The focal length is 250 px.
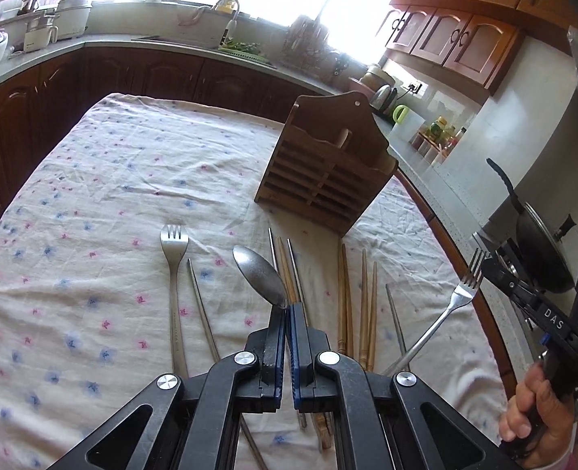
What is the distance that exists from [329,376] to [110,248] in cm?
22.2

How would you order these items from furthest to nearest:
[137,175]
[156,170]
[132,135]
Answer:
[132,135] > [156,170] > [137,175]

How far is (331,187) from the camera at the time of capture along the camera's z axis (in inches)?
12.31

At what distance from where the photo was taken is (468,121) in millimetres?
966

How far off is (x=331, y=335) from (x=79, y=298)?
0.784 ft

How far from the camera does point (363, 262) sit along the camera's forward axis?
1.114 ft

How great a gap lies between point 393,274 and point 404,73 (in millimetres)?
1804

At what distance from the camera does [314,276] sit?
0.933ft

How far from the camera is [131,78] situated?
0.89 m

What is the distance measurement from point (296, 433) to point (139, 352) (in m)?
0.14

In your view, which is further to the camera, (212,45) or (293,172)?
(212,45)

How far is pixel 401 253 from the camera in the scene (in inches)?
16.06

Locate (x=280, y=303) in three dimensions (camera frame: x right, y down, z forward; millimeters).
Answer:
(-4, 33, 116)

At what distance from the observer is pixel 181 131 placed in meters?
0.38

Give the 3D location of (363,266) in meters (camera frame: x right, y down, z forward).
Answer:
(0.103, 0.043, 0.335)

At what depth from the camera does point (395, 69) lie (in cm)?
152.4

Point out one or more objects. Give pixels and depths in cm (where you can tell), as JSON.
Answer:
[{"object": "fork", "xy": [453, 304]}, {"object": "spoon", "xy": [258, 273], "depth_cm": 12.2}]
